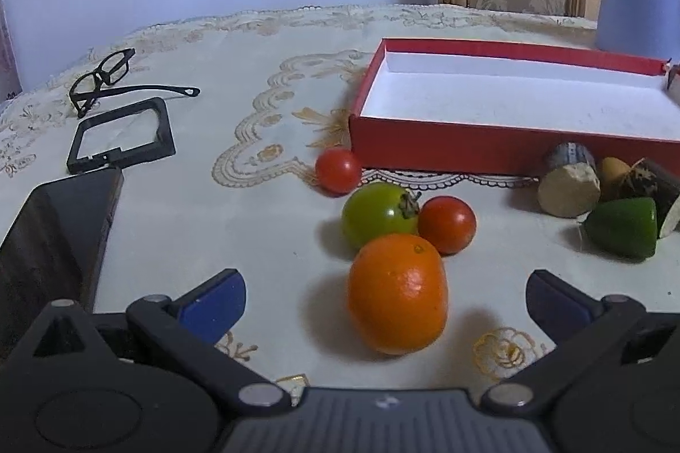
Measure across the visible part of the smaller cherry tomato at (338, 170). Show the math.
Actual size ~ 2.7 cm
Edges: (315, 175), (361, 167)
Apparent size = sqrt((361 - 315)**2 + (175 - 167)**2) = 47 px
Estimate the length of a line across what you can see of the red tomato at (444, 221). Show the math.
Actual size ~ 2.8 cm
Edges: (425, 203), (469, 243)
Apparent size = sqrt((469 - 425)**2 + (243 - 203)**2) = 59 px
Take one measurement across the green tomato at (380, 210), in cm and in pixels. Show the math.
Actual size ~ 3.5 cm
Edges: (341, 222), (416, 201)
Apparent size = sqrt((416 - 341)**2 + (222 - 201)**2) = 78 px
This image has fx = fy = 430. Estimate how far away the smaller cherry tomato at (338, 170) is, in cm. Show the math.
Depth = focal length * actual size / apparent size = 430 * 2.7 / 47 = 24.7 cm
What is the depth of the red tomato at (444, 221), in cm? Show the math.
Depth = focal length * actual size / apparent size = 430 * 2.8 / 59 = 20.4 cm
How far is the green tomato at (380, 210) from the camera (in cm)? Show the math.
Depth = focal length * actual size / apparent size = 430 * 3.5 / 78 = 19.3 cm
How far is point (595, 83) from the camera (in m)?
0.40
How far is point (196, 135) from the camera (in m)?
0.32
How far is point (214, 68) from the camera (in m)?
0.46
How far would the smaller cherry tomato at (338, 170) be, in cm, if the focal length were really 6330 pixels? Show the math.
Depth = focal length * actual size / apparent size = 6330 * 2.7 / 47 = 363.6 cm
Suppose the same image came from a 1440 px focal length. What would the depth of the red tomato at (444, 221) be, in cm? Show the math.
Depth = focal length * actual size / apparent size = 1440 * 2.8 / 59 = 68.3 cm
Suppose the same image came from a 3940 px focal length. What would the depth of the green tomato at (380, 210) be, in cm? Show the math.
Depth = focal length * actual size / apparent size = 3940 * 3.5 / 78 = 176.8 cm
